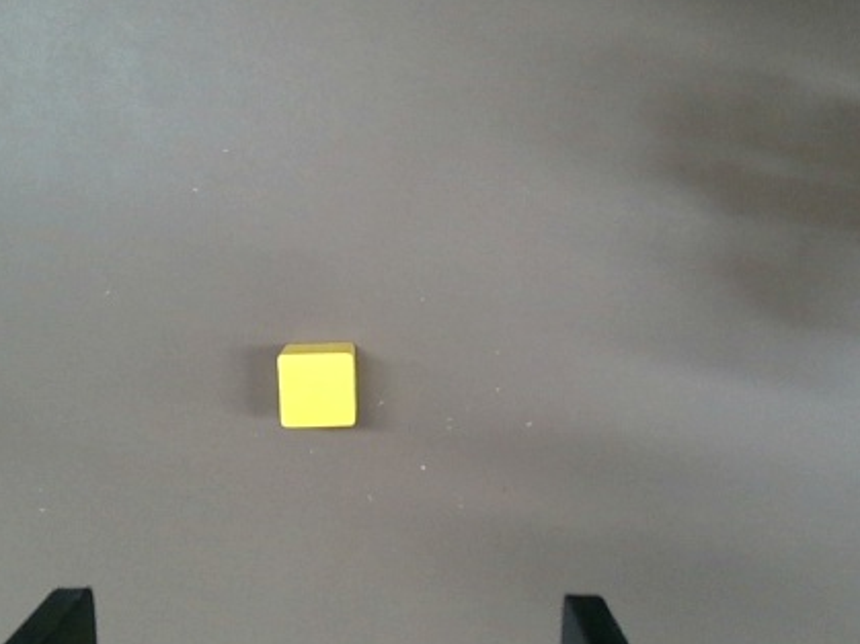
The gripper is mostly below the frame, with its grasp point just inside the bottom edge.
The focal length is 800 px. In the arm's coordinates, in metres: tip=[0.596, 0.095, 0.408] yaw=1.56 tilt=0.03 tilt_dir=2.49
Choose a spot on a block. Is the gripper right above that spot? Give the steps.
Block: at (317, 372)
Where the gripper would land: (359, 354)
Gap right in the image ~ -0.028 m
Gap up in the image ~ -0.004 m
Image right, in the arm's axes = (cos(yaw), sin(yaw)) = (cos(1.56), sin(1.56)) = (0.011, 1.000)
Image up, in the arm's axes = (-sin(yaw), cos(yaw)) = (-1.000, 0.011)
Move = gap right * image right + gap up * image up = -0.028 * (0.011, 1.000) + (-0.004) * (-1.000, 0.011) = (0.004, -0.028) m
Target = tip + move = (0.596, 0.095) + (0.004, -0.028) = (0.600, 0.067) m
Distance to move = sqrt(0.004**2 + (-0.028)**2) = 0.028 m
Lined up (within 0.02 m)? 0.028 >= 0.02, so no
